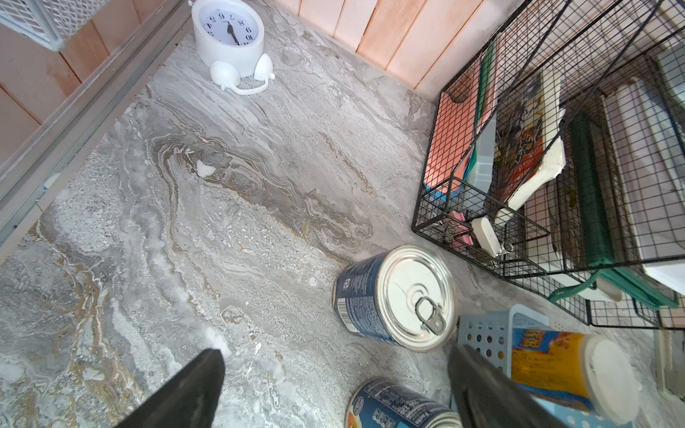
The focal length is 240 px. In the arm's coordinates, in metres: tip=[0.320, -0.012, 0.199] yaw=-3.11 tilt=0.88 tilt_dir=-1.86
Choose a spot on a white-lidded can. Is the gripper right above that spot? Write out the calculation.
White-lidded can: at (396, 291)
Where the gripper would land: (276, 328)
Offset right in the image ≈ 0.085 m
Offset up in the image ≈ 0.029 m
Image right, in the arm's axes = (cos(yaw), sin(yaw)) = (cos(-3.11), sin(-3.11)) = (-1.000, -0.032)
Image up, in the arm's axes = (-sin(yaw), cos(yaw)) = (0.032, -1.000)
Move = offset right · image right + offset up · image up = 0.085 · (-1.000, -0.032) + 0.029 · (0.032, -1.000) = (-0.084, -0.032) m
Target = tip + move = (0.320, -0.012) + (-0.084, -0.032) = (0.236, -0.044) m
Length of the move = √((-0.084)² + (-0.032)²) = 0.090 m
Lined up (within 0.02 m)? 0.090 ≥ 0.02, so no
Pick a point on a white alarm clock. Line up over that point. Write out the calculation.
White alarm clock: at (227, 23)
Where the gripper would land: (276, 328)
Offset right in the image ≈ -0.096 m
Offset up in the image ≈ 0.354 m
Image right, in the arm's axes = (cos(yaw), sin(yaw)) = (cos(-3.11), sin(-3.11)) = (-1.000, -0.032)
Image up, in the arm's axes = (-sin(yaw), cos(yaw)) = (0.032, -1.000)
Move = offset right · image right + offset up · image up = -0.096 · (-1.000, -0.032) + 0.354 · (0.032, -1.000) = (0.107, -0.351) m
Target = tip + move = (0.320, -0.012) + (0.107, -0.351) = (0.427, -0.363) m
Length of the move = √(0.107² + (-0.351)²) = 0.367 m
Lined up before the move (within 0.02 m)? 0.367 ≥ 0.02, so no
